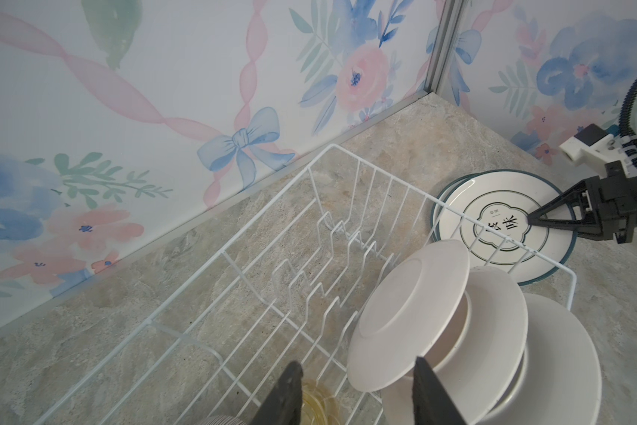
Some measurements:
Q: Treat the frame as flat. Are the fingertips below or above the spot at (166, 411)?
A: above
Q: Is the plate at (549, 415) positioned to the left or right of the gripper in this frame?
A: right
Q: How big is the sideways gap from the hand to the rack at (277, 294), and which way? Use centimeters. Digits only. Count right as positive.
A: -10.5
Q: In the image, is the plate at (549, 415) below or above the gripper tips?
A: below
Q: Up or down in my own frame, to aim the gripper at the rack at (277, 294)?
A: down
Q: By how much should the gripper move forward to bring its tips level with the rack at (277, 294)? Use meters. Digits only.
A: 0.225
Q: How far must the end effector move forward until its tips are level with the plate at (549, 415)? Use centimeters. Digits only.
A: 3.8
